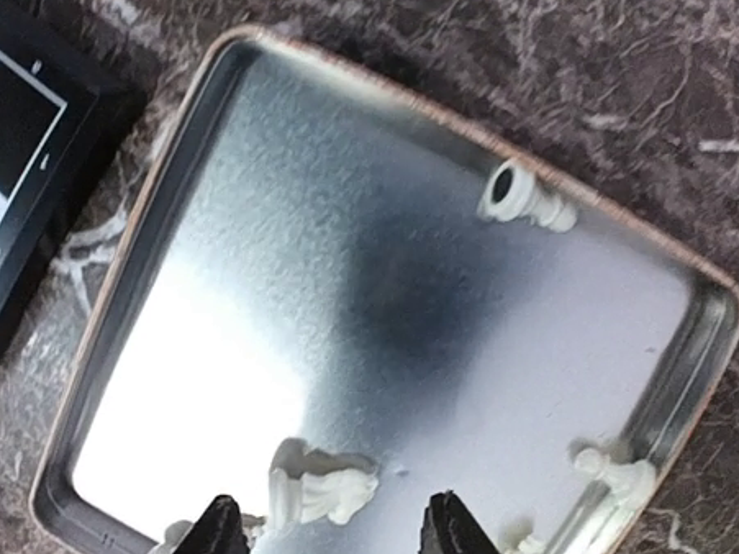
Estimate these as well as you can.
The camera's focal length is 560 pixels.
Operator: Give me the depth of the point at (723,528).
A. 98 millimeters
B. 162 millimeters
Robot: B
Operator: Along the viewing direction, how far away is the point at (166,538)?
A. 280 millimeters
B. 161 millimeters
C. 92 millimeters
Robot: B
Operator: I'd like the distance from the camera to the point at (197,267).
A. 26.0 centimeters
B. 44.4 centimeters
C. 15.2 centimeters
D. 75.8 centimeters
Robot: C
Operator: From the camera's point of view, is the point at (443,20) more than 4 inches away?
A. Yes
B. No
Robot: A
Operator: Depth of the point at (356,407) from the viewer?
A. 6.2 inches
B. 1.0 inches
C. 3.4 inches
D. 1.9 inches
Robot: A
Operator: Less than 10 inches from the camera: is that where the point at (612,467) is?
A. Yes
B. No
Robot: A
